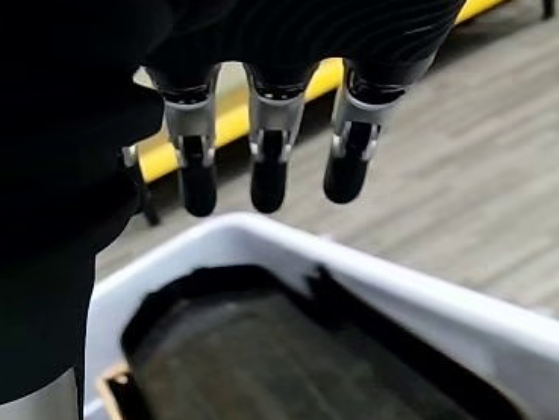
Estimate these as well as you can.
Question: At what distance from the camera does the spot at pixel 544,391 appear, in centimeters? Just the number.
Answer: 21.0

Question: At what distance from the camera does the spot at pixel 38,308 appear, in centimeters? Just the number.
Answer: 6.3

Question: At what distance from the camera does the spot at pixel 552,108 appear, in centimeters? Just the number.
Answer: 127.4

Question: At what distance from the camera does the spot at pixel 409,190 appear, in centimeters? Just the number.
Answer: 115.4

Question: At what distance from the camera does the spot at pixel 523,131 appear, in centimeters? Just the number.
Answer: 122.6

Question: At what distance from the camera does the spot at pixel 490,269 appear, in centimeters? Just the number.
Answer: 89.5

